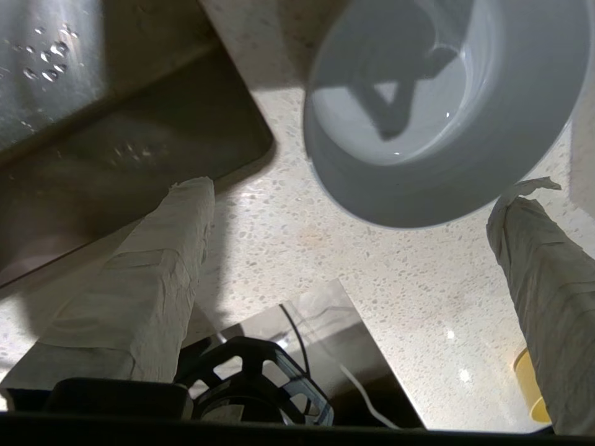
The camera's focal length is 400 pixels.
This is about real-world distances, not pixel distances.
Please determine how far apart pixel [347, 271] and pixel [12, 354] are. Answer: Roughly 0.226 m.
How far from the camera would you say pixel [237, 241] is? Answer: Roughly 0.239 m.
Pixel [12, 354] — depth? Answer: Roughly 0.264 m.
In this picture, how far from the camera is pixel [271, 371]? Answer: Roughly 0.402 m.
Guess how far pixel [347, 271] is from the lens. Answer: Roughly 0.274 m.
